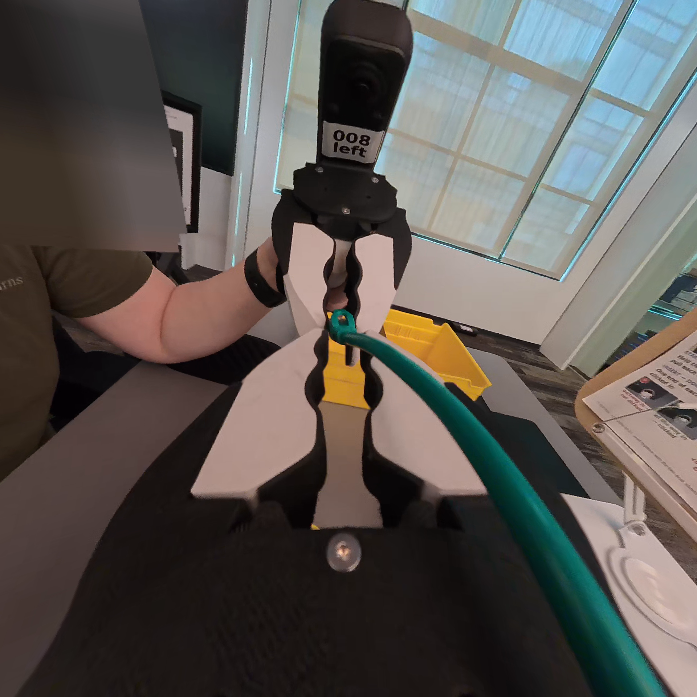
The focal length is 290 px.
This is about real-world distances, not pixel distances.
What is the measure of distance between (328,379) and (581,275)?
3.532 meters

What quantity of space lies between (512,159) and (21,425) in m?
3.303

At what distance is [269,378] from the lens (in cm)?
9.7

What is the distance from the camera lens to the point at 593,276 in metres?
2.879

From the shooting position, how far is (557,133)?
95.88 inches

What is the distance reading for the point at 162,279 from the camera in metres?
0.365

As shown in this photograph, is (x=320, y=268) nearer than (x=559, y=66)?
Yes

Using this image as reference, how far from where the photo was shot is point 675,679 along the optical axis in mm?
267

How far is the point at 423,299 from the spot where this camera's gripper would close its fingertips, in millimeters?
3061

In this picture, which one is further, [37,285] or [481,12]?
[481,12]

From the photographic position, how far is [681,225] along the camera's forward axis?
2.480m

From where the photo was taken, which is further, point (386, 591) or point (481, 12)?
point (481, 12)

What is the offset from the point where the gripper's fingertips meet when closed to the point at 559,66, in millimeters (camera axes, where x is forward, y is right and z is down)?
(2087, 1610, -2148)

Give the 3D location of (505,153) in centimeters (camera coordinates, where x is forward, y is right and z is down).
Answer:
(250.0, 134.6, -166.5)

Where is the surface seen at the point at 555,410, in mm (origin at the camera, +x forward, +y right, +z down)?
(2214, 1565, 469)

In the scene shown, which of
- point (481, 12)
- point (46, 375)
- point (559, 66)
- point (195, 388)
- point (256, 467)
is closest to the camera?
point (256, 467)

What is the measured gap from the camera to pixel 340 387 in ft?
1.447

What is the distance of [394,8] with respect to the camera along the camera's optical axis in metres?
0.136

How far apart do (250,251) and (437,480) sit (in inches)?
121.19

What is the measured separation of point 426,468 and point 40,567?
1.050ft

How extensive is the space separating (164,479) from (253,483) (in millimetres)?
21

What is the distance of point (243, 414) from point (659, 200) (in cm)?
377.2

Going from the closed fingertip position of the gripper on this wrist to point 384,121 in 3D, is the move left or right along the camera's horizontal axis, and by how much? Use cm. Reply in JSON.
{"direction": "right", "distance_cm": 2.3}

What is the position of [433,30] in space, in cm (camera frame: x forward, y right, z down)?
(213.2, 62.1, -231.7)

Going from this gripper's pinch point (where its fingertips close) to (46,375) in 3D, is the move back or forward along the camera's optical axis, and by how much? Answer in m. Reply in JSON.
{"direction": "forward", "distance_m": 0.151}

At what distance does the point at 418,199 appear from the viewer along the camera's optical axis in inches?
104.85

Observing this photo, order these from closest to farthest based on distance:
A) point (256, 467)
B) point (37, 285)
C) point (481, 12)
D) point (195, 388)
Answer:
1. point (256, 467)
2. point (37, 285)
3. point (195, 388)
4. point (481, 12)
